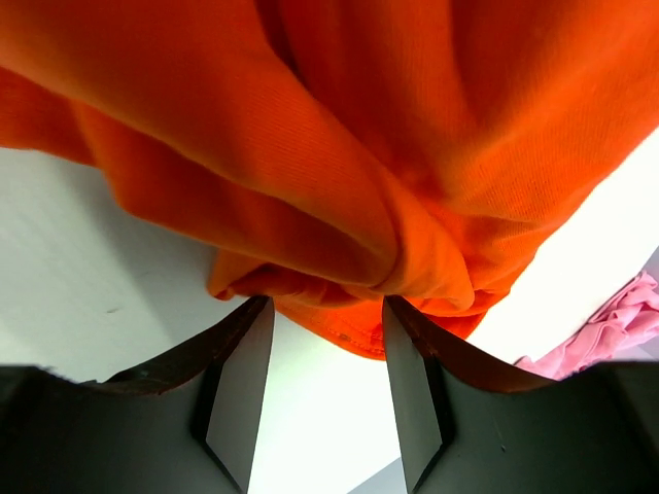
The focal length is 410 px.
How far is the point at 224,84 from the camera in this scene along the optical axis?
0.249 feet

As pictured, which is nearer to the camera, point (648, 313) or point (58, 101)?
point (58, 101)

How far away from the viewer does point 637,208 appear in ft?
1.094

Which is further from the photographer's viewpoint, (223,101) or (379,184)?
(379,184)

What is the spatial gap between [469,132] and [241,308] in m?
0.082

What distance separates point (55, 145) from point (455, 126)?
0.306ft

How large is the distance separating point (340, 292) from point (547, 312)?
0.329m

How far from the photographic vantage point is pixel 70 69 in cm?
7.0

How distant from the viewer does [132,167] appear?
0.092m

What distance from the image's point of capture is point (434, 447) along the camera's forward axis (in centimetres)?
7.7

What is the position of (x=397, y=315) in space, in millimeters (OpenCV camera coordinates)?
(21, 20, 118)

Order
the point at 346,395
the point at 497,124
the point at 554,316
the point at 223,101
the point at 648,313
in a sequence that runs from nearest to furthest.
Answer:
the point at 223,101 → the point at 497,124 → the point at 346,395 → the point at 554,316 → the point at 648,313

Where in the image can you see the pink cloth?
(608, 329)

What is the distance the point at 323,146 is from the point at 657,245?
53.0 centimetres

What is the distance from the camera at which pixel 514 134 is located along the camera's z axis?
104mm

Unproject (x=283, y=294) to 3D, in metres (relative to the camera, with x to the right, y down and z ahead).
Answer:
(-0.015, 0.017, 0.140)

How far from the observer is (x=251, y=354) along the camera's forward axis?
112 millimetres

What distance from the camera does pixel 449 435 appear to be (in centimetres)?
6.8
